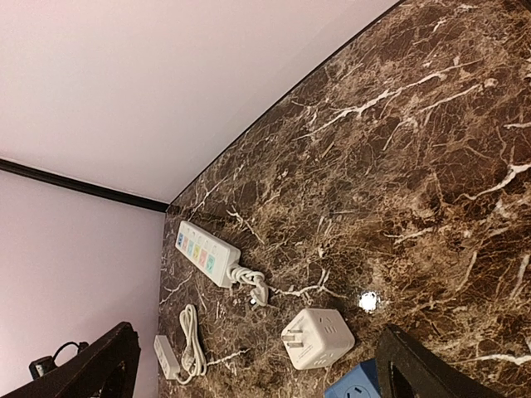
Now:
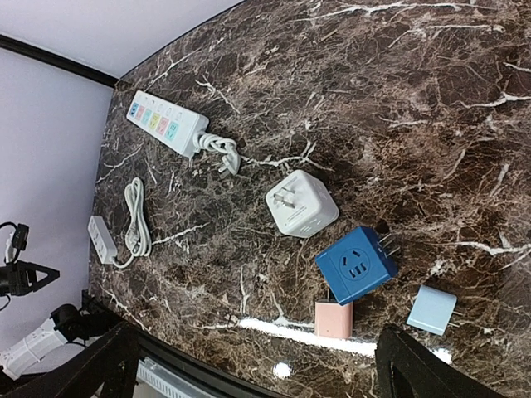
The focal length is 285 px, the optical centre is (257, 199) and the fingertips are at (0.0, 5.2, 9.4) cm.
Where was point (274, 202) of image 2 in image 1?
[286, 341]
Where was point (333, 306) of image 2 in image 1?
out of view
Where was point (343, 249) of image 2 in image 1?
[347, 386]
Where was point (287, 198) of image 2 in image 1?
[297, 338]
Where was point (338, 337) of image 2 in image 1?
out of view
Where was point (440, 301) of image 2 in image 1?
out of view
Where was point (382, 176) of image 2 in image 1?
[392, 298]
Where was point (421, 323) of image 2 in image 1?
out of view
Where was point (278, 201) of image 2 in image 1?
[289, 341]
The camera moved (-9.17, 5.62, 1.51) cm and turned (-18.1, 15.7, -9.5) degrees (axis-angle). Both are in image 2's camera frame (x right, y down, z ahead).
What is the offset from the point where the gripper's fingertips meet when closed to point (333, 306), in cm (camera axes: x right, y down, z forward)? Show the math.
Match in image 1: out of view, so can't triangulate
Depth by eye ≈ 29.1 cm
Right of the camera ≈ 8.4 cm
Down from the camera ≈ 11.8 cm
From the fingertips = (right, down, depth) - fingertips = (8.4, 11.8, 29.1) - (0.0, 5.2, 9.4) = (8.4, 6.6, 19.7) cm
Is that point where the fingertips would close? no
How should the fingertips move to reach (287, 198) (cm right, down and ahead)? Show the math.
Match in image 1: (297, 338)
Lens distortion: large, but it mostly cancels out here
Corrected for the turn = (297, 338) rotated by (18.1, -15.7, 9.5) degrees = (204, 237)
Parallax in x = 204 - 287 = -83 px
Pixels from centre = 204 - 257 = -53 px
Depth = (focal length · move right - pixels from centre · move ahead) / parallax = (285 · (-9.17) - (-53) · 1.51) / (-83) = (-2613.45 - (-80.03)) / (-83) = -2533.42 / (-83) = 30.5 cm
Right of the camera = (x - centre x) · depth / focal length = (287 - 257) · 30.5 / 285 = 3.2 cm
Down from the camera = (y - centre y) · depth / focal length = (198 - 199) · 30.5 / 285 = -0.1 cm
From the fingertips = (right, down, depth) - fingertips = (3.2, -0.1, 30.5) - (0.0, 5.2, 9.4) = (3.2, -5.3, 21.1) cm
Is that point where the fingertips would close? no
